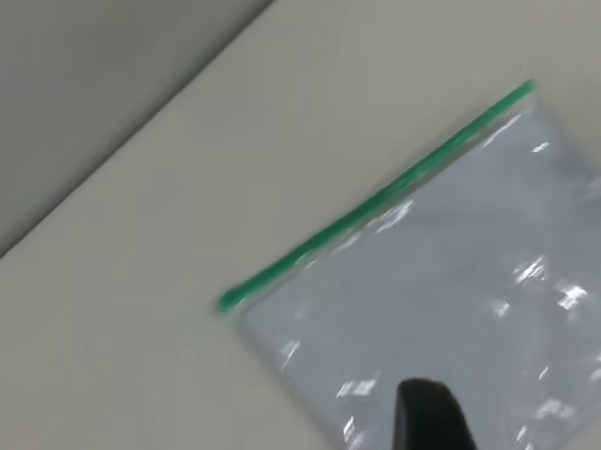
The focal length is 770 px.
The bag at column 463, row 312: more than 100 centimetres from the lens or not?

no

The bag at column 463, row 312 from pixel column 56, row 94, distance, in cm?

33.8

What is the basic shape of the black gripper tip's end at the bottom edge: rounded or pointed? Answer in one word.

Rounded

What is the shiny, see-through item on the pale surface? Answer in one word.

Bag

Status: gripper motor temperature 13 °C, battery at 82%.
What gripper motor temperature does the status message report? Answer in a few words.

13 °C

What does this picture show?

A clear plastic bag with a green strip along one edge lies on a plain pale surface, with a dark fingertip-like part poking in from the bottom.

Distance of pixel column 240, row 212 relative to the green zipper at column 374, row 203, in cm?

10.4

